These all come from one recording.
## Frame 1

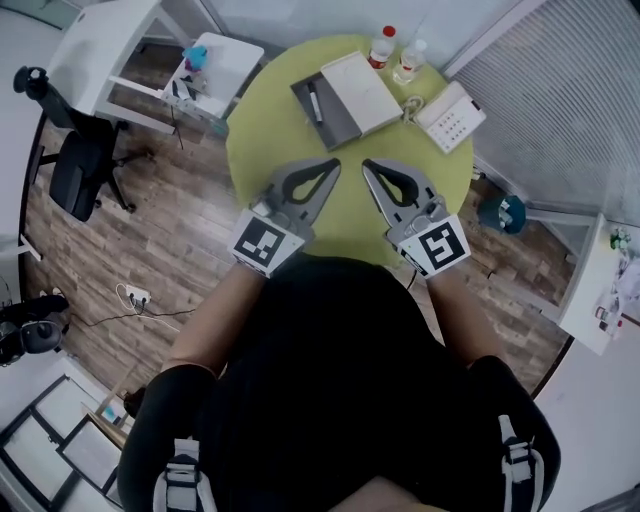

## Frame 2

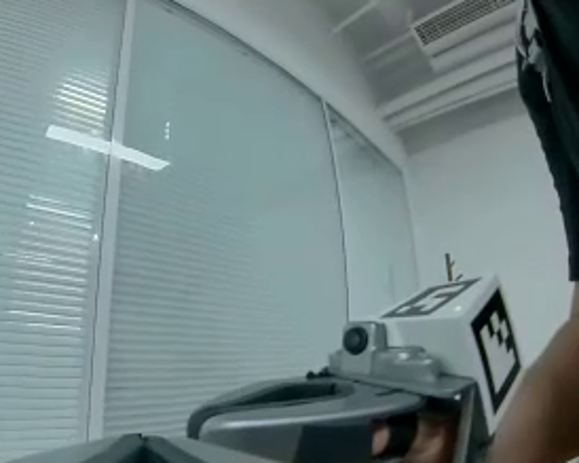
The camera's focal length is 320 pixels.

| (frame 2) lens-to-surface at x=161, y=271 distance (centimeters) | 79.0 |
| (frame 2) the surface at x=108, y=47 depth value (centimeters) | 84.1 |
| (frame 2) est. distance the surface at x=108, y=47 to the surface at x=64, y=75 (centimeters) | 21.2 |
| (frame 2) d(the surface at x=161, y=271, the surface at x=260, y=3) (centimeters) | 171.2 |
